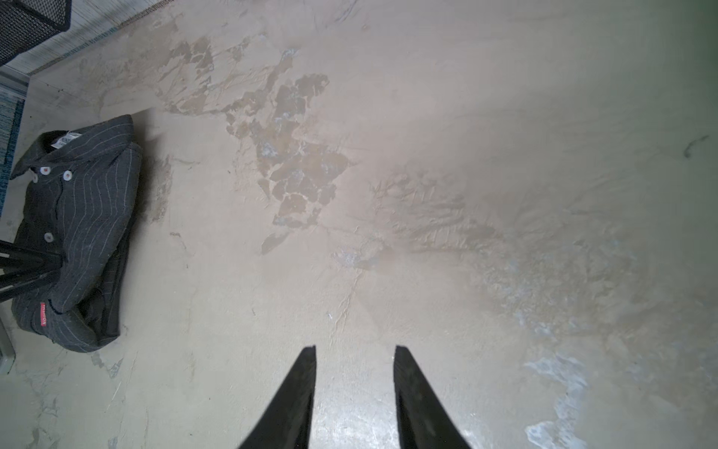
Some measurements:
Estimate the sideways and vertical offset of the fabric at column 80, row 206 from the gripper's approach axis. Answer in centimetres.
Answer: left: 32.8 centimetres; down: 3.4 centimetres
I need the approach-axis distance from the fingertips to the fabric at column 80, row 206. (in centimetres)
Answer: 22.2 centimetres
